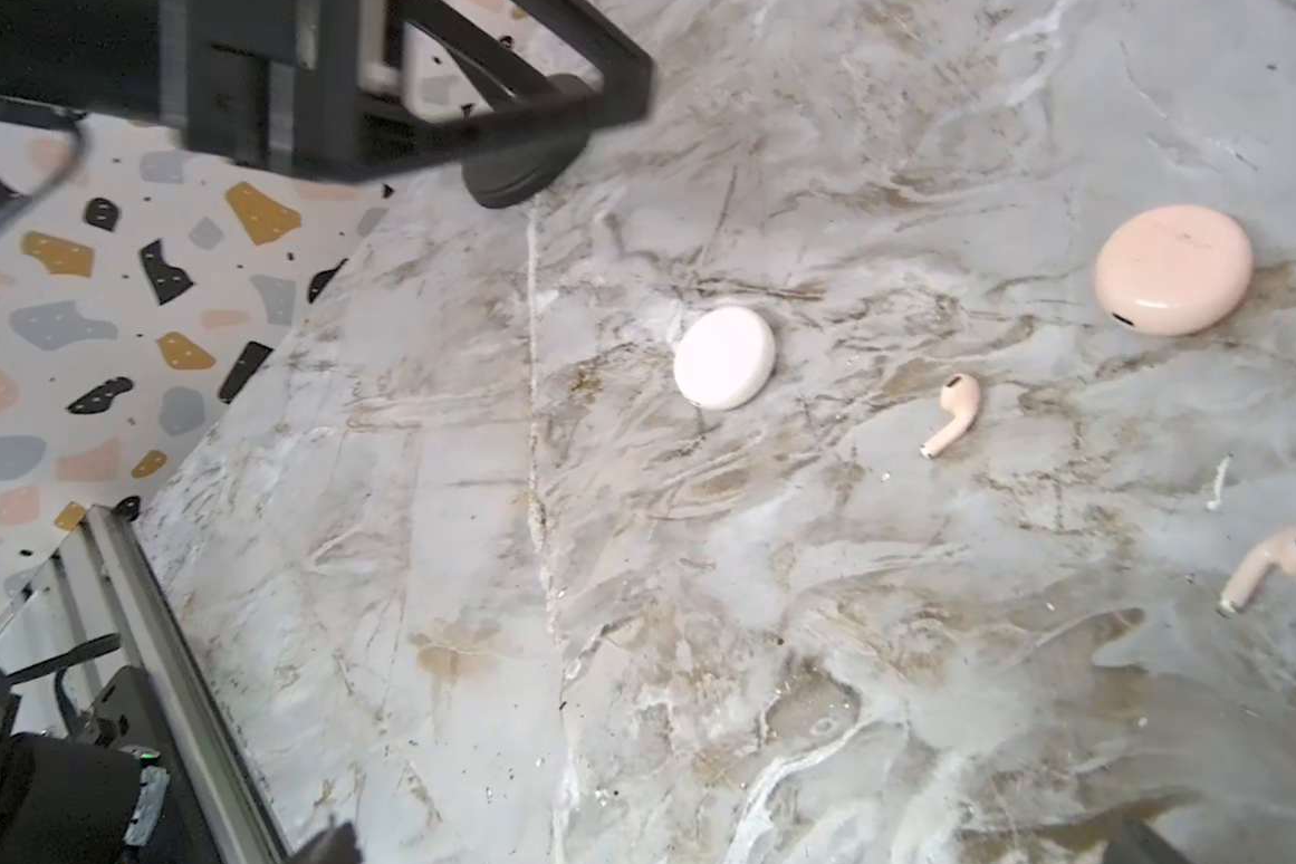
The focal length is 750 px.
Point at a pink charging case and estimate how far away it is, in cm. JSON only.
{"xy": [1174, 262], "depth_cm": 26.5}
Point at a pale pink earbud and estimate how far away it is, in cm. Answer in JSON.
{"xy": [1294, 550], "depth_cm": 21.3}
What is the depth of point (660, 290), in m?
0.42
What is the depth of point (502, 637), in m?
0.35
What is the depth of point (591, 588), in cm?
33.6
